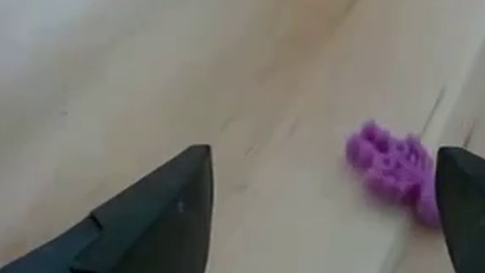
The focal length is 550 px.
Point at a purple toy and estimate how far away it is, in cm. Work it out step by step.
Pixel: (394, 161)
Edges: (383, 199), (418, 139)
Size in pixels = sqrt((418 - 383)^2 + (199 - 139)^2) = 69 px
Real size: about 1.9 cm
Depth = focal length * real size / size in pixels = 550 * 1.9 / 69 = 15.1 cm
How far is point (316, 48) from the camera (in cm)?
18.3
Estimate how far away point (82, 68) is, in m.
0.176
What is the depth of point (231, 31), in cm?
18.6
